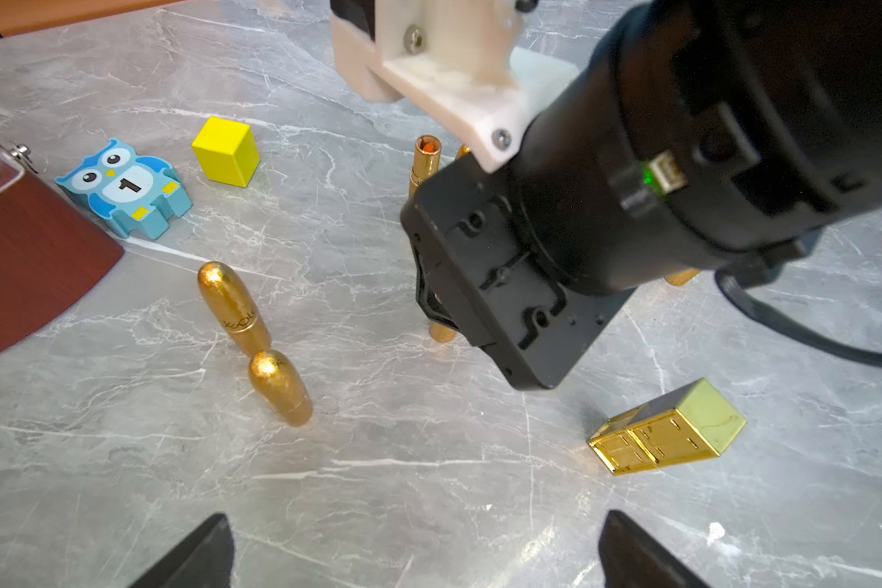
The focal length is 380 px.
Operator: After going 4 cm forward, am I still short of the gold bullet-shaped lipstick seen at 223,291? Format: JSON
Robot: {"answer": true}
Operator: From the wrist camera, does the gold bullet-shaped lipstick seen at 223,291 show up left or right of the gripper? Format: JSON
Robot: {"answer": "left"}
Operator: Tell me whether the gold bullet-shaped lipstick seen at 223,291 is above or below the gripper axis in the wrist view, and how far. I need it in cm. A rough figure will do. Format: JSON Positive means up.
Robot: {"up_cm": 2}
